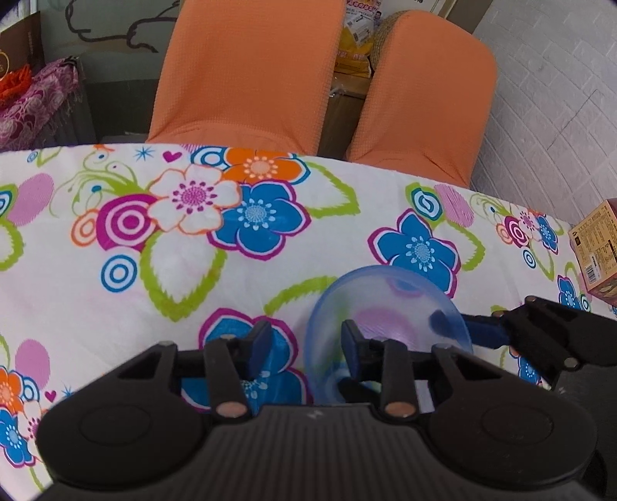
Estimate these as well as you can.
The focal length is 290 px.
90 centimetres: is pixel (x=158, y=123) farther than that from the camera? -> No.
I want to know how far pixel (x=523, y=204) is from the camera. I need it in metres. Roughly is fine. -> 0.69
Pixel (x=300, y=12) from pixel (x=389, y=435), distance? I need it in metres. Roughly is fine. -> 0.65
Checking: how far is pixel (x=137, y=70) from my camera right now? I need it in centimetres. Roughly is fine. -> 84
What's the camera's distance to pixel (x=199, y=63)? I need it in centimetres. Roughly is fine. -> 47
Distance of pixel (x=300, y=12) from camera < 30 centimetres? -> No.
